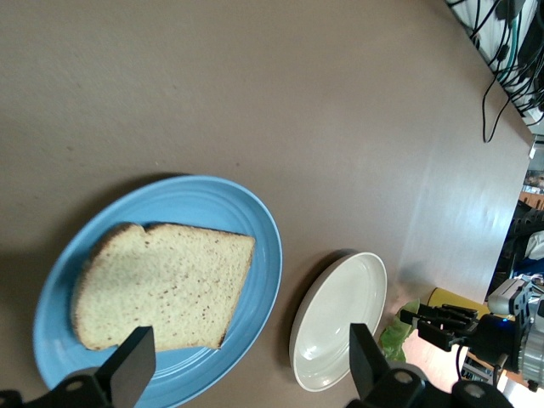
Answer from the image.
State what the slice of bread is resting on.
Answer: The slice of bread is on the blue plate.
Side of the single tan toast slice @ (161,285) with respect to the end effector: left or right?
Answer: Left.
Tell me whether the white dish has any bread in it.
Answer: No, it's empty.
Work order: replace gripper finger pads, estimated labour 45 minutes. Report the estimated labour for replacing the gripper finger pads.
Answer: The estimated labour is 45 minutes.
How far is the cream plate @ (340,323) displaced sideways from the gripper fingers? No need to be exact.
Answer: Estimate: 107 mm to the right.
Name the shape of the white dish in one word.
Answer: Oval
